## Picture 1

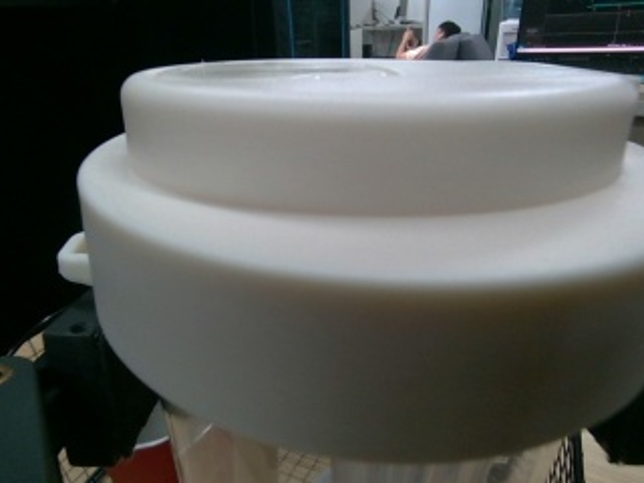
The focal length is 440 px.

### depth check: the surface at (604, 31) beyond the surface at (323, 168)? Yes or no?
Yes

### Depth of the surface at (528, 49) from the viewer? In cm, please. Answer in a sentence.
From the lens, the surface at (528, 49) is about 189.7 cm away.

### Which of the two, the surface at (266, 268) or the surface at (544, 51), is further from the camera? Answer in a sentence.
As for the surface at (266, 268) and the surface at (544, 51), the farther away is the surface at (544, 51).

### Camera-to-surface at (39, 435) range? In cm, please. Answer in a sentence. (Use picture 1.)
Looking through the camera, the surface at (39, 435) is about 5.3 cm away.

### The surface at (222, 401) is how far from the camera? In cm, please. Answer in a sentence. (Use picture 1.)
The camera is separated from the surface at (222, 401) by 5.0 cm.

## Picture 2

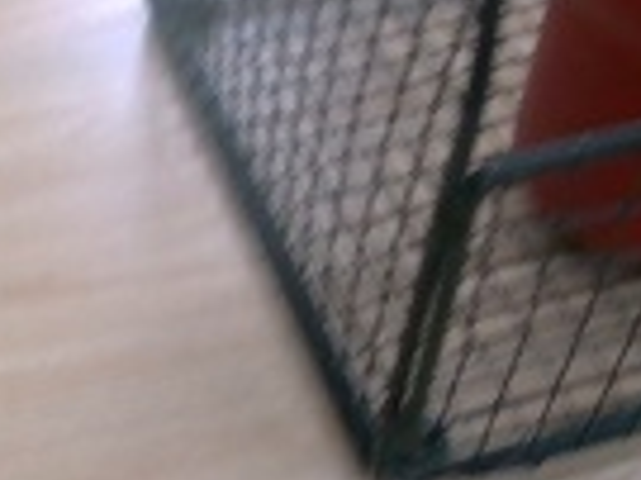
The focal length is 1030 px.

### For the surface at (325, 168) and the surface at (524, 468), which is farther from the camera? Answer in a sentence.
Given the surface at (325, 168) and the surface at (524, 468), the farther one from the lens is the surface at (325, 168).

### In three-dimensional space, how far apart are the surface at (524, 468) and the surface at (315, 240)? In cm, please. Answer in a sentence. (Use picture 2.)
The Euclidean distance from the surface at (524, 468) to the surface at (315, 240) measures 8.1 cm.

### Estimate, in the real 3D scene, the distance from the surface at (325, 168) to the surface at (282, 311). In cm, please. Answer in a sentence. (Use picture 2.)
The vector from the surface at (325, 168) to the surface at (282, 311) has a length of 5.2 cm.

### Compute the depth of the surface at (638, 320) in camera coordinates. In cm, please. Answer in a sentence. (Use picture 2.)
The estimated depth of the surface at (638, 320) from the camera is 26.3 cm.

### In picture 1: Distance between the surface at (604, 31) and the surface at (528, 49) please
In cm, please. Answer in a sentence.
The distance separating the surface at (604, 31) and the surface at (528, 49) is roughly 27.6 cm.

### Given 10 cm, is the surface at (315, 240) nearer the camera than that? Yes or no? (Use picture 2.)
No

